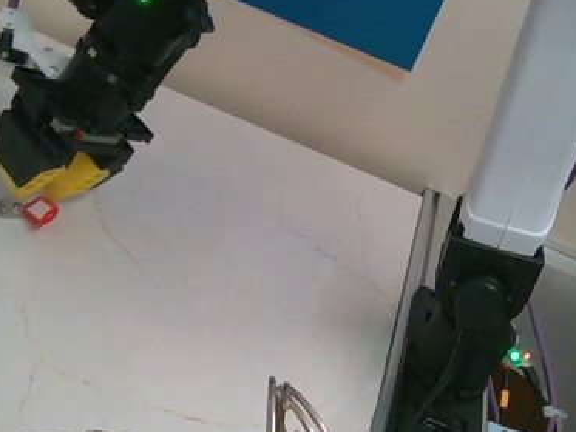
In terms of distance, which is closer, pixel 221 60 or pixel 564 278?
pixel 564 278

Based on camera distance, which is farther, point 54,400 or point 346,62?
point 346,62

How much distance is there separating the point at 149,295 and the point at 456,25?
0.442 meters

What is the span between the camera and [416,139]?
74.5cm

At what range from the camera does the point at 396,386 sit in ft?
1.560

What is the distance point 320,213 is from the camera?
646 mm

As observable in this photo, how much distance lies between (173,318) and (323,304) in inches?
5.41

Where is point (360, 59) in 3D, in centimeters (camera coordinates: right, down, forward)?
(8.3, -18.0, 71.7)

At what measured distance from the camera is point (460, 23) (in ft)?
2.197

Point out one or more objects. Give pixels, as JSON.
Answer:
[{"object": "keyring", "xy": [278, 411]}]

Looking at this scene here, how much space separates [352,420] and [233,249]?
0.630ft

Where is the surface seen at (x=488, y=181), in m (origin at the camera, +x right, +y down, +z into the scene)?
(0.128, -0.022, 0.394)

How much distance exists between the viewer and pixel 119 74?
0.426 metres

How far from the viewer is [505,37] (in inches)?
26.12

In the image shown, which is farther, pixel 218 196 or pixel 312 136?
pixel 312 136

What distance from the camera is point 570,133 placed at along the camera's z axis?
360mm

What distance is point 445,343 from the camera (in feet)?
1.495

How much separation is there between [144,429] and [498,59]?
533mm
